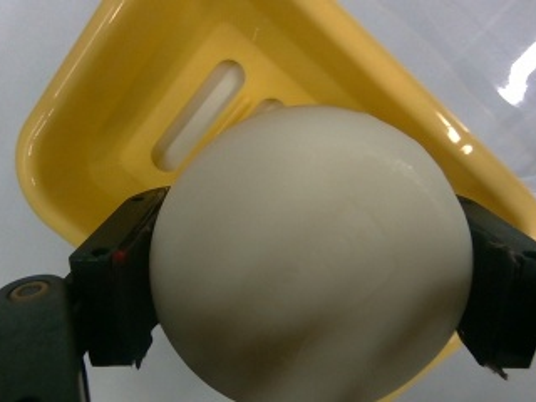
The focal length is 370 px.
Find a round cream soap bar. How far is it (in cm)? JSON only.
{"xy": [310, 255], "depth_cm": 7.1}
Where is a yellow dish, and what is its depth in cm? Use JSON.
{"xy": [290, 52], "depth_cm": 10.7}
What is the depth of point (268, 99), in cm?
11.7
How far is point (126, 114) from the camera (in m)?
0.117
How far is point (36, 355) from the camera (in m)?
0.052
